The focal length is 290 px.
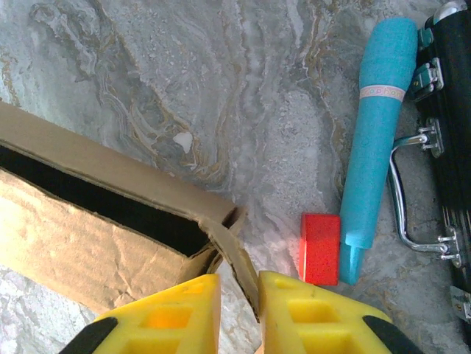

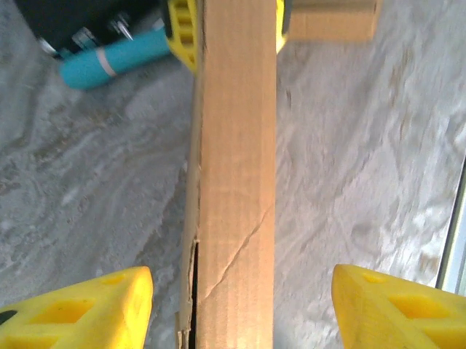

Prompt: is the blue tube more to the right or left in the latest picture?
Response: left

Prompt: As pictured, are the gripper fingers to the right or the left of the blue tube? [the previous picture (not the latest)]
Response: left

